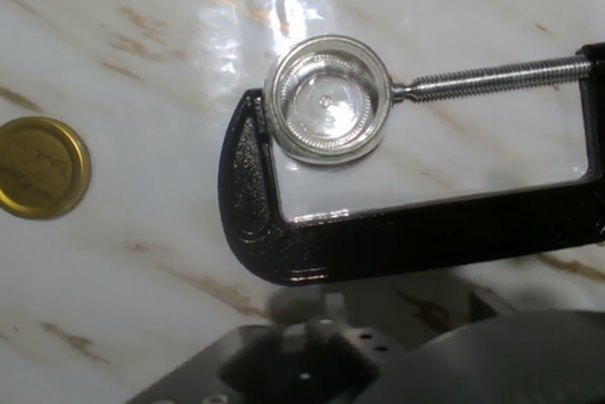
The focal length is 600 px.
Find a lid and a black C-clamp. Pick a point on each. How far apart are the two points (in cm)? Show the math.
Lid: at (35, 168), depth ≈ 41.8 cm
Black C-clamp: at (431, 228), depth ≈ 42.1 cm
Gap across the image ≈ 27.6 cm
Depth gap = 42.1 - 41.8 = 0.3 cm
Straight-line distance = √(gap across the image² + depth gap²) = √(27.6² + 0.3²) = 27.6 cm
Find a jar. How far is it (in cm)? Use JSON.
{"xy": [327, 98], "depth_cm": 42.5}
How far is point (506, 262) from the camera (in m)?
0.437
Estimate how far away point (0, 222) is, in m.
0.432
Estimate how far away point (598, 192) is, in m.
0.419
